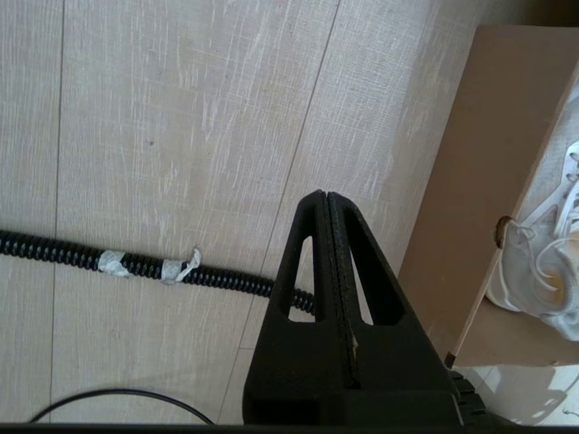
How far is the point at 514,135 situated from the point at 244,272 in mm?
283

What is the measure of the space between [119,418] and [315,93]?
17.30 inches

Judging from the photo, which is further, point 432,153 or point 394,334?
point 432,153

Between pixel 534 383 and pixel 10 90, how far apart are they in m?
0.782

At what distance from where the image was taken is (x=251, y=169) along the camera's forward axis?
0.376m

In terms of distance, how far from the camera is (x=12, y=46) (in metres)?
0.298

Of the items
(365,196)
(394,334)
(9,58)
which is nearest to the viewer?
(394,334)

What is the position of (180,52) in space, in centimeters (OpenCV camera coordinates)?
(-9.0, -13.6, 32.3)

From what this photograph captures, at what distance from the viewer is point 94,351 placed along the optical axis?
1.385ft

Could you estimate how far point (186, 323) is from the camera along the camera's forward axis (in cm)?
43.1

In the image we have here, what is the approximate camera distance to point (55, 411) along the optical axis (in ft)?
1.462

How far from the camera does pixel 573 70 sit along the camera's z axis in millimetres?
259

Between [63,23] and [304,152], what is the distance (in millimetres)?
222

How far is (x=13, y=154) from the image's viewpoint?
12.93 inches

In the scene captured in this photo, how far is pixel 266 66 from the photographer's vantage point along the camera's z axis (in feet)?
1.118

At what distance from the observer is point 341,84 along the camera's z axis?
0.360 metres

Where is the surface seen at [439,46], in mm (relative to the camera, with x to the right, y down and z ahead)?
(141, -160, 364)

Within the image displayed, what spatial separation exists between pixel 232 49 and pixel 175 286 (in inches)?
9.43

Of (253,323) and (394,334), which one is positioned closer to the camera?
(394,334)

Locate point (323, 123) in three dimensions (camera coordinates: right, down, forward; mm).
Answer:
(32, -89, 372)

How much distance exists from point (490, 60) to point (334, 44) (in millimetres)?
138

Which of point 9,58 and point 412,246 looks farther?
point 412,246

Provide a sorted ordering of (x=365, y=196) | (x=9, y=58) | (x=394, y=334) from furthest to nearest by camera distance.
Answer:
(x=365, y=196), (x=9, y=58), (x=394, y=334)
